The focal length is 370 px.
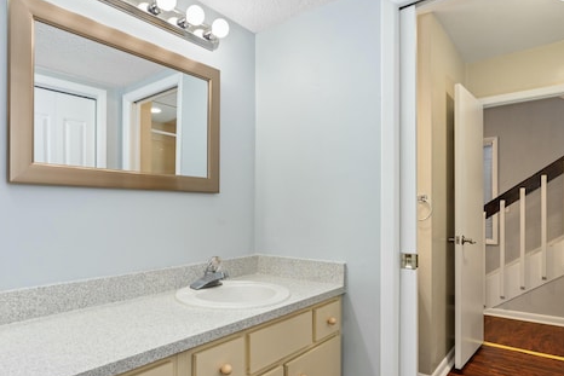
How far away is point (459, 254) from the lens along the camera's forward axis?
2.54 meters

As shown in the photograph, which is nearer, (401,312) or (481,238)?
(401,312)

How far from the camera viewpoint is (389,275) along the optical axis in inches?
62.9

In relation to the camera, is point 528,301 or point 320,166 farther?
point 528,301

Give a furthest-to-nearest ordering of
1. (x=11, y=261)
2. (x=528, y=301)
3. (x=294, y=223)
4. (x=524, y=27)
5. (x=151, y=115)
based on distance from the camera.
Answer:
(x=528, y=301)
(x=524, y=27)
(x=294, y=223)
(x=151, y=115)
(x=11, y=261)

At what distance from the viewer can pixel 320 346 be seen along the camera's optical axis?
1.55m

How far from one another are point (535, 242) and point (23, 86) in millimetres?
4619

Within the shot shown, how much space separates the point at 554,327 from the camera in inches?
144

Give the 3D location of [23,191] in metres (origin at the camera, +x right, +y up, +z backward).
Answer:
(-0.85, -0.01, -1.17)

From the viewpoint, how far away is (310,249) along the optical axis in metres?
1.86

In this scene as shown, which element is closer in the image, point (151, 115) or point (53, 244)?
point (53, 244)

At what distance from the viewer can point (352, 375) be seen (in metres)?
1.68

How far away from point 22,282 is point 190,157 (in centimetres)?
85

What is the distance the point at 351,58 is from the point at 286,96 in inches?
15.2

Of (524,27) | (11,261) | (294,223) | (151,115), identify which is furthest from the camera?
(524,27)

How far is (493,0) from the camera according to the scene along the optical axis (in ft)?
7.46

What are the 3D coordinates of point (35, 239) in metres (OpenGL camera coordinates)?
(-0.83, -0.17, -1.19)

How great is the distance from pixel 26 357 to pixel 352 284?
128 centimetres

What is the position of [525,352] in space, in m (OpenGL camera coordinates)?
(1.92, -1.30, -2.98)

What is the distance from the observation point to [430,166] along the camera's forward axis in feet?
7.82

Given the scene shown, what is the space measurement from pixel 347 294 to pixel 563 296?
10.7 ft

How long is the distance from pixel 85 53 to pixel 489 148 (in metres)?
4.33

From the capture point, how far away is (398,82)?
168 cm
